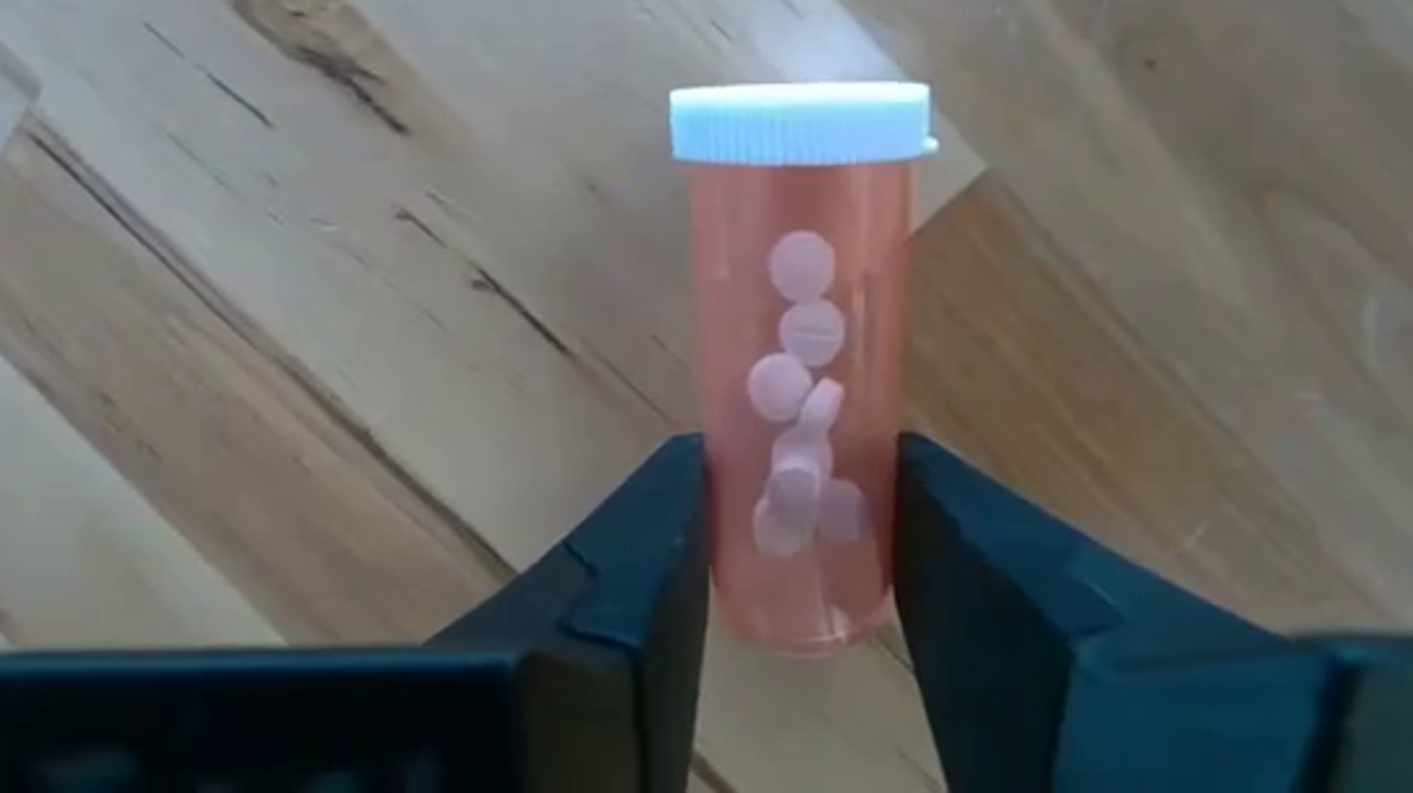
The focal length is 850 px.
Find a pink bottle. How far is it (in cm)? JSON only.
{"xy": [799, 150], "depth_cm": 8.2}
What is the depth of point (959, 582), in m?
0.079
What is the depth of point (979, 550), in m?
0.074
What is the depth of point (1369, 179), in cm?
8.9
